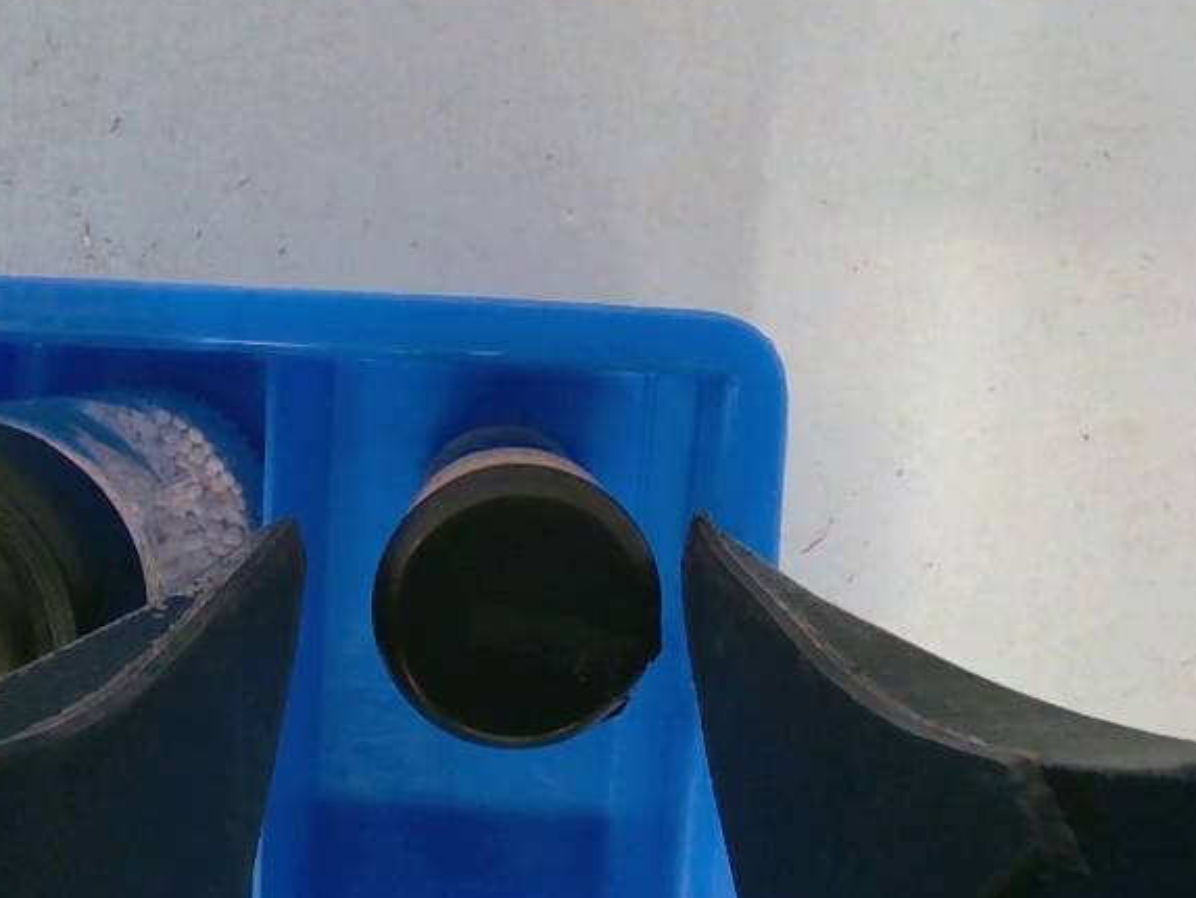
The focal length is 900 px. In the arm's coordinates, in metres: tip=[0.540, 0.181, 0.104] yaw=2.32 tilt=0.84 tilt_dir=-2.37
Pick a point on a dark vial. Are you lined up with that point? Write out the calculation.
Dark vial: pixel (514, 608)
Spot straight below the gripper: (490, 543)
Offset right in the picture ≈ 0.004 m
Offset up in the picture ≈ -0.005 m
Picture right, in the arm's axes = (cos(yaw), sin(yaw)) = (cos(2.32), sin(2.32)) = (-0.681, 0.732)
Picture up, in the arm's axes = (-sin(yaw), cos(yaw)) = (-0.732, -0.681)
Move = offset right × picture right + offset up × picture up = 0.004 × (-0.681, 0.732) + (-0.005) × (-0.732, -0.681) = (0.001, 0.006) m
New position = tip + move = (0.540, 0.181) + (0.001, 0.006) = (0.541, 0.187) m
Length of the move = √(0.001² + 0.006²) = 0.006 m
Lined up (within 0.02 m)? 0.006 < 0.02, so yes
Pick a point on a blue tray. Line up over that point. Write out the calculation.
Blue tray: pixel (439, 838)
Spot straight below the gripper: (490, 543)
Offset right in the picture ≈ -0.016 m
Offset up in the picture ≈ -0.093 m
Picture right, in the arm's axes = (cos(yaw), sin(yaw)) = (cos(2.32), sin(2.32)) = (-0.681, 0.732)
Picture up, in the arm's axes = (-sin(yaw), cos(yaw)) = (-0.732, -0.681)
Move = offset right × picture right + offset up × picture up = -0.016 × (-0.681, 0.732) + (-0.093) × (-0.732, -0.681) = (0.079, 0.052) m
New position = tip + move = (0.540, 0.181) + (0.079, 0.052) = (0.619, 0.233) m
Length of the move = √(0.079² + 0.052²) = 0.095 m
Lined up to begin with (within 0.02 m)? 0.095 ≥ 0.02, so no
